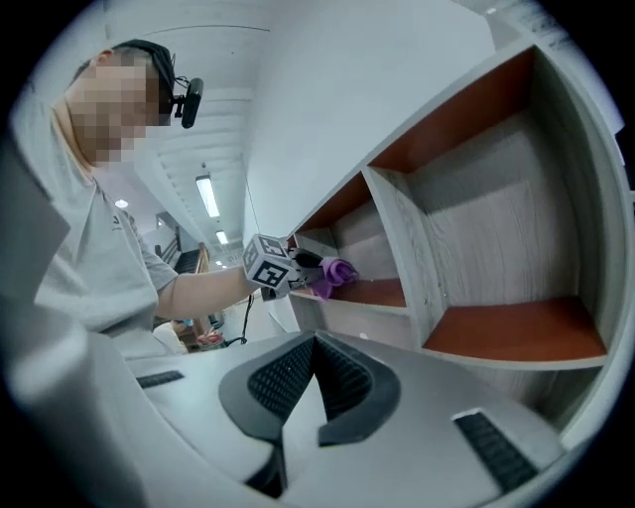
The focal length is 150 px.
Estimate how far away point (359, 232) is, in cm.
39.5
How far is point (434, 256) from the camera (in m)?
0.221
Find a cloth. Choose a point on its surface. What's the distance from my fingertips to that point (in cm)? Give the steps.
Where the fingertips would meet: at (309, 323), depth ≈ 10.7 cm
Cloth: at (340, 272), depth ≈ 36.9 cm
Forward = object depth - fingertip depth = 36.9 - 10.7 = 26.2 cm
Right of the fingertips ≈ 6.3 cm
Down from the fingertips ≈ -0.4 cm
Distance = sqrt(forward^2 + right^2 + down^2) = sqrt(26.2^2 + 6.3^2 + (-0.4)^2) = 26.9 cm
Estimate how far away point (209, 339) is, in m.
1.246
